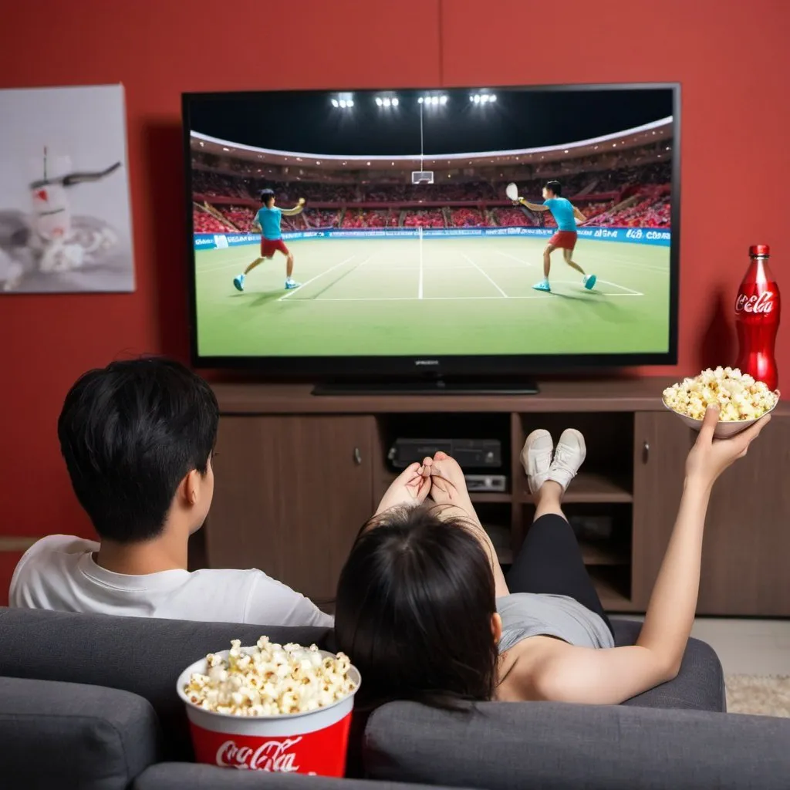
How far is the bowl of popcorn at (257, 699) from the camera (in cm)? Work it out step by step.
Edge pixels: (176, 683), (361, 683)
Actual size ≈ 18.2 cm
Size in pixels = 361 − 176 = 185 px
Focal length ≈ 910 px
Distance = focal length × actual size / size in pixels = 910 × 18.2 / 185 = 89.5 cm
